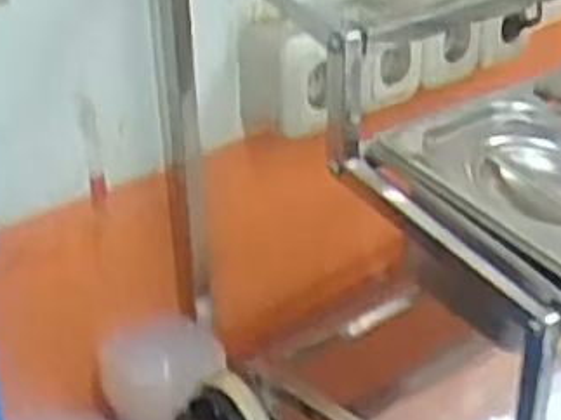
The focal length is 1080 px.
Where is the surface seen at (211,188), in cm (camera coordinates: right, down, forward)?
(-4.9, -1.5, 83.5)

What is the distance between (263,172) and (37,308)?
7.57 inches

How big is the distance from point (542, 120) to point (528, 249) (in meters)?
0.143

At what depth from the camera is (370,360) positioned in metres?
0.906

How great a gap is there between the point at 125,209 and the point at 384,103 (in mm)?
240

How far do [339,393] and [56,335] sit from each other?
229mm

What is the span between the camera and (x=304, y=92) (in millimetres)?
839

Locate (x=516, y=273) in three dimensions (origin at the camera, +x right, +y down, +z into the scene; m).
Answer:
(0.136, 0.036, 0.614)

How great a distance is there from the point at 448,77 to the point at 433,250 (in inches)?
12.48

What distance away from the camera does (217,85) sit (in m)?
0.878

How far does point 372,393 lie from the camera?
0.924 meters

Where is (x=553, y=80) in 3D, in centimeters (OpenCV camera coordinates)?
(19.3, -9.4, 75.8)

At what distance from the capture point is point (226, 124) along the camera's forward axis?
0.913 metres

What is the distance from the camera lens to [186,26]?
0.826 m

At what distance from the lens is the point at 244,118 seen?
862mm

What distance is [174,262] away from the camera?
0.858 metres

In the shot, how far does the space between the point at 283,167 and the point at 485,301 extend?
283 mm

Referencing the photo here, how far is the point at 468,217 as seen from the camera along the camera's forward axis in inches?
24.87
